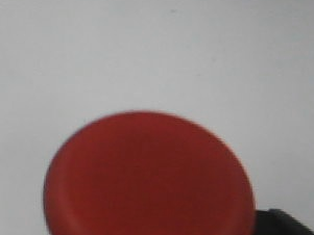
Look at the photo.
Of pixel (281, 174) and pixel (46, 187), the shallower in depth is pixel (46, 187).
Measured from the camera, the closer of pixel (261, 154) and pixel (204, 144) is pixel (204, 144).
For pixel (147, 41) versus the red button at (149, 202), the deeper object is pixel (147, 41).
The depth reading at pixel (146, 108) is twenty centimetres.
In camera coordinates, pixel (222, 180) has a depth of nine centimetres.
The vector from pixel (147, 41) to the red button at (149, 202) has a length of fifteen centimetres.
